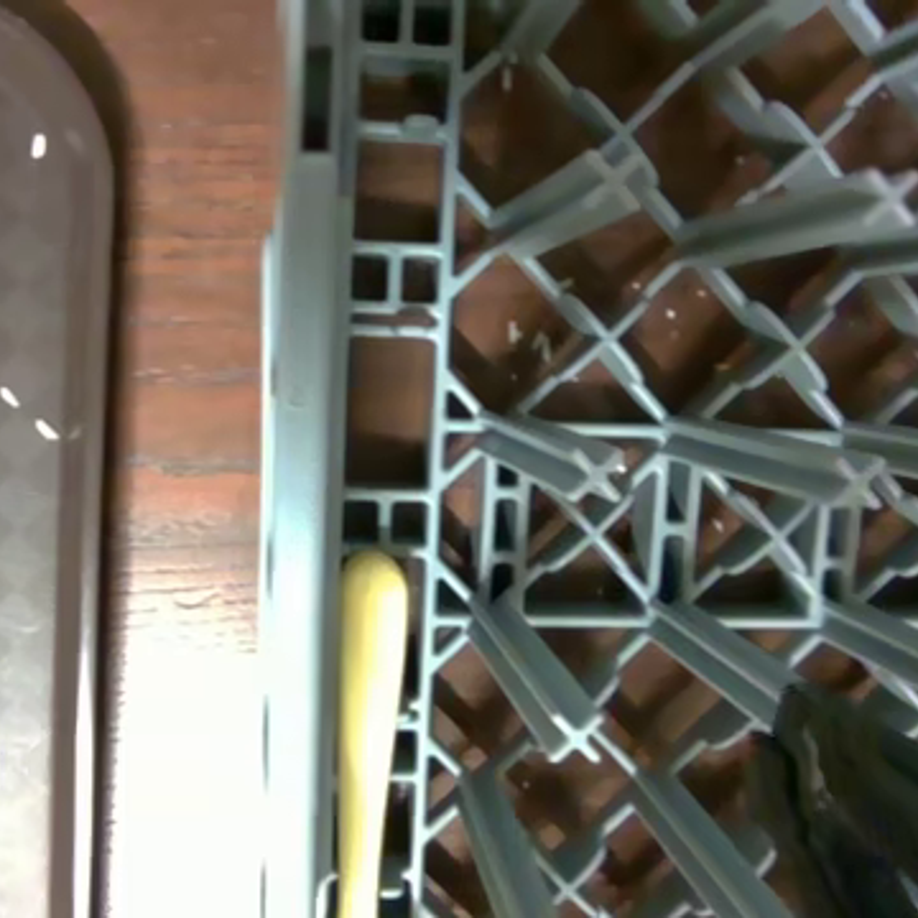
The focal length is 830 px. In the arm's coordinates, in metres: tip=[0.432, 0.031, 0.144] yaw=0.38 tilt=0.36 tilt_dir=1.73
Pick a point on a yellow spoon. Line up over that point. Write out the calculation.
Yellow spoon: pixel (376, 582)
Going straight down, the gripper lands at: (335, 630)
Gap right in the picture ~ 0.014 m
Gap up in the picture ~ -0.009 m, after correcting for the viewing angle (in raw pixels, the point is above the landing spot)
Picture right, in the arm's axes = (cos(yaw), sin(yaw)) = (cos(0.38), sin(0.38)) = (0.929, 0.371)
Picture up, in the arm's axes = (-sin(yaw), cos(yaw)) = (-0.371, 0.929)
Move = gap right * picture right + gap up * picture up = 0.014 * (0.929, 0.371) + (-0.009) * (-0.371, 0.929) = (0.016, -0.003) m
Target = tip + move = (0.432, 0.031) + (0.016, -0.003) = (0.448, 0.028) m
Distance to move = sqrt(0.016**2 + (-0.003)**2) = 0.016 m
Lined up already (within 0.02 m)? 0.016 < 0.02, so yes
